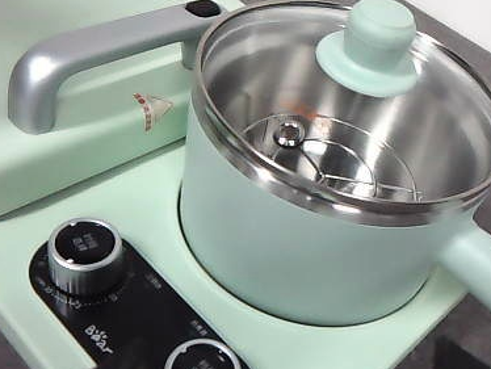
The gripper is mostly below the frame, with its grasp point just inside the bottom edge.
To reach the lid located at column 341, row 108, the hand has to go right.
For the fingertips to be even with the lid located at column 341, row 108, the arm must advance 8.2 in.
